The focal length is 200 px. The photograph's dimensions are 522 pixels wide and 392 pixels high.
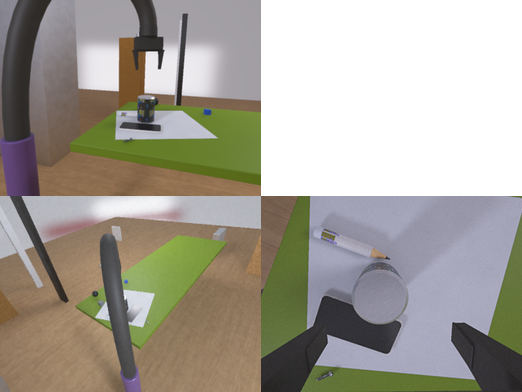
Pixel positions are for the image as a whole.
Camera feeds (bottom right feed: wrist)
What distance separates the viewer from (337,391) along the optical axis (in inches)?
16.05

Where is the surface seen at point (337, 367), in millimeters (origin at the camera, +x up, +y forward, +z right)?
(-151, 394, -111)

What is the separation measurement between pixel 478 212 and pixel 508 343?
0.261m

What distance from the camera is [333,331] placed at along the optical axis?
1.199 ft

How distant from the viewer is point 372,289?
24.6cm

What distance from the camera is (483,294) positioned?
374 mm

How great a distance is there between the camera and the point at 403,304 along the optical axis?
254 millimetres

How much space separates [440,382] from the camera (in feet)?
1.367

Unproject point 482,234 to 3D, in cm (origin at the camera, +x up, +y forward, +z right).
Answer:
(10.4, 34.7, 15.7)

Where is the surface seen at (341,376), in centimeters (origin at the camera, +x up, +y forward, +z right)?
(-17.0, 39.9, -10.3)

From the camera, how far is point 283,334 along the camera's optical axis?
0.370 m

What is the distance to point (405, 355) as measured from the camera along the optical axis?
1.300ft

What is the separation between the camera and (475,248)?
1.155 ft
